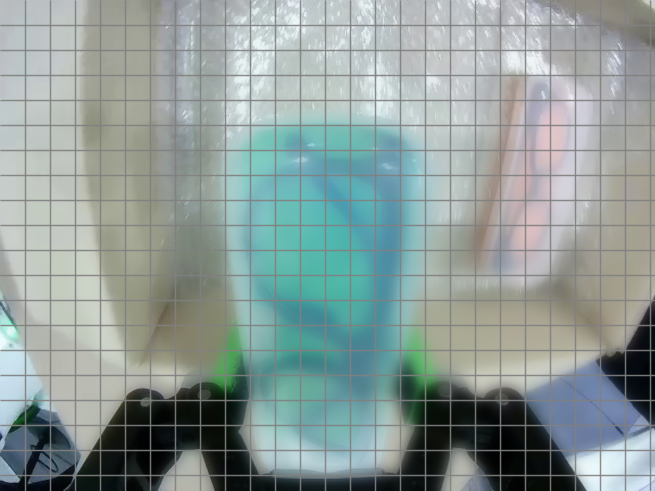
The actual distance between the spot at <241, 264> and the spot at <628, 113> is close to 12.1 inches.
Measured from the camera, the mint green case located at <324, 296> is 4.4 inches away.
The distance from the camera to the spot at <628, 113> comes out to 8.3 inches.
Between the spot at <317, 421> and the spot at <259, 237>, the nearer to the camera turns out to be the spot at <259, 237>.
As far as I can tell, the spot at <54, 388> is 13.5 inches from the camera.
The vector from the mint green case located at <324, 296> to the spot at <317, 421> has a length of 2.2 inches.
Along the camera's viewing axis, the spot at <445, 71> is 8.8 inches out.
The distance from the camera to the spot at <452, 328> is 10.1 inches.
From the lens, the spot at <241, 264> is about 4.4 inches away.
